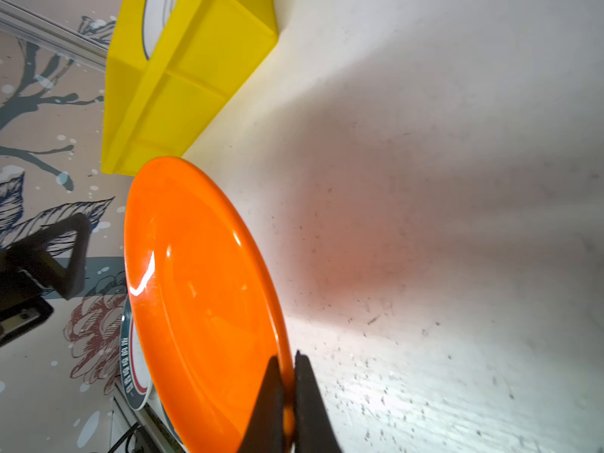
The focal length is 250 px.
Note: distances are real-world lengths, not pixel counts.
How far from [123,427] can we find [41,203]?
484mm

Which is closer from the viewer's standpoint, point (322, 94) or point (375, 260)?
point (375, 260)

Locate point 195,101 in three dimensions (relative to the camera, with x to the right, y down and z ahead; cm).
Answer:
(-13.5, -14.8, 31.3)

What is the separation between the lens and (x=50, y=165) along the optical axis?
1.752ft

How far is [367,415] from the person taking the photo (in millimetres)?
173

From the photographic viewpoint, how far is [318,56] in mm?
227

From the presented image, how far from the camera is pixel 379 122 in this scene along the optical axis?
0.182m

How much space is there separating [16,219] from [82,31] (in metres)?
0.416

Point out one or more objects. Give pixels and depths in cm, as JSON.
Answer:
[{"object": "plain orange plate", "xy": [194, 293], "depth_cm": 15.4}, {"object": "yellow plastic bin", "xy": [170, 78], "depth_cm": 27.0}]

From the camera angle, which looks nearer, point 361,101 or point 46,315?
point 361,101

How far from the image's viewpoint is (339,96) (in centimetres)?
20.7

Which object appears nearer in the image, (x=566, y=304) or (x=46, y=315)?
(x=566, y=304)

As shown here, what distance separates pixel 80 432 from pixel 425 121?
2.784 ft

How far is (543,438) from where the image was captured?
118 mm

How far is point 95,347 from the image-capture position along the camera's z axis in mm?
575

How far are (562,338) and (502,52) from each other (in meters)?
0.133

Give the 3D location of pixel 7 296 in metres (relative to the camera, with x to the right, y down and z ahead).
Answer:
(-0.254, 0.056, 0.206)

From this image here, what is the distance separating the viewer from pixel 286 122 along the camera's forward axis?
0.249m
